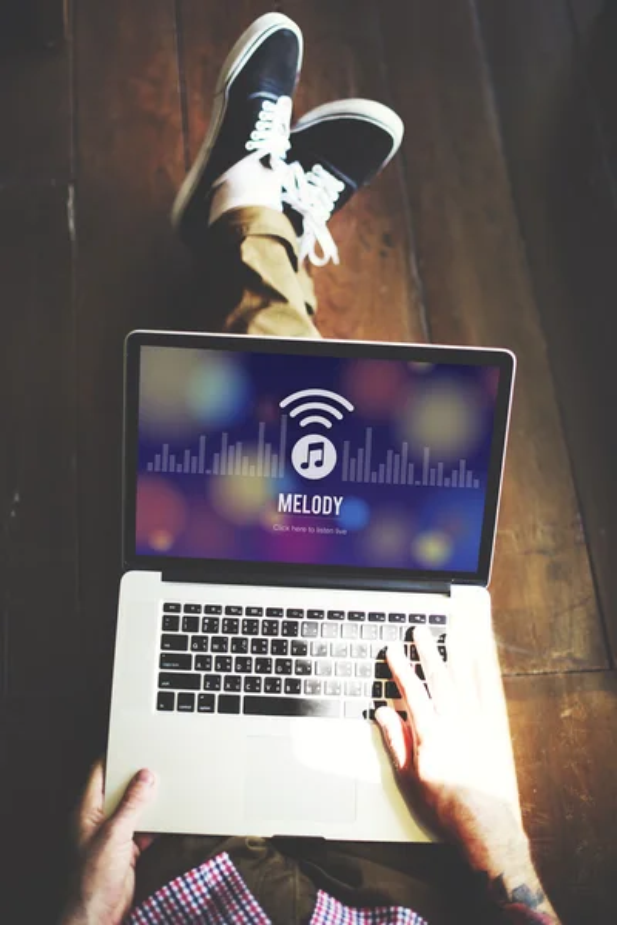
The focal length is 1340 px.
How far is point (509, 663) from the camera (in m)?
1.431
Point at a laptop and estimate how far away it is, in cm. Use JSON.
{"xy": [292, 566], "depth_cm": 125.6}
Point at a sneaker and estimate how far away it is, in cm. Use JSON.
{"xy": [244, 114], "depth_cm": 150.0}
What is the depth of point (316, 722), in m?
1.238
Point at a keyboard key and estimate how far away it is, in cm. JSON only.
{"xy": [290, 706], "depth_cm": 124.1}
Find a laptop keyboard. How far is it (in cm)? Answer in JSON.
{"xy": [283, 660], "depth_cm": 124.6}
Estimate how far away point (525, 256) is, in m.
1.569
